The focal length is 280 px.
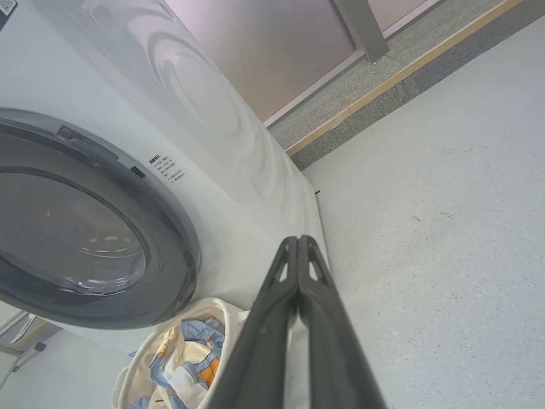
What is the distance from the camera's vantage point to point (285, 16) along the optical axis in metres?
1.133

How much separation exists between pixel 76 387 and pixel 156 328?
2.952ft

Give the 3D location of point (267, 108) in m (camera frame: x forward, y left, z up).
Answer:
(1.342, 0.027, 0.458)

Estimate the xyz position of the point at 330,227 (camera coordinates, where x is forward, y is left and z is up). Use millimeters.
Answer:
(820, -170, -69)

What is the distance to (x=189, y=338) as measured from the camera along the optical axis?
577 mm

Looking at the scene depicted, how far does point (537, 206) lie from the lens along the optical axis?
475 mm

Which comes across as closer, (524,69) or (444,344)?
(444,344)

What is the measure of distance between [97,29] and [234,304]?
1.810ft

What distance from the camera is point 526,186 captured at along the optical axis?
513 mm

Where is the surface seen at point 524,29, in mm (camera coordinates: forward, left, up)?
(824, -843, 590)

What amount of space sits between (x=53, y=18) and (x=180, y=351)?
55.2 centimetres

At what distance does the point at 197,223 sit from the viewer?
19.78 inches

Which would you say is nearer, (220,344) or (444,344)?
(444,344)

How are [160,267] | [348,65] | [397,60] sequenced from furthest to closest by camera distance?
[348,65] > [397,60] > [160,267]

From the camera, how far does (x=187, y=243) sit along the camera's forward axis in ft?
1.577

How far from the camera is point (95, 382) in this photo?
1166 millimetres

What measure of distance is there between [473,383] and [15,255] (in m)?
0.847

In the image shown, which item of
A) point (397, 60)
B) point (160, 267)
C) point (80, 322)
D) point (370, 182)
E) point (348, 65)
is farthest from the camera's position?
point (348, 65)

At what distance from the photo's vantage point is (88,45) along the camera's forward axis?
368 millimetres

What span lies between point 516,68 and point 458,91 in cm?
16.0

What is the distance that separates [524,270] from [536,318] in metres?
0.084

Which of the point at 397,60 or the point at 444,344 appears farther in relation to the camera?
the point at 397,60

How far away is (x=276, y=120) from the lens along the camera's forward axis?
1307 millimetres
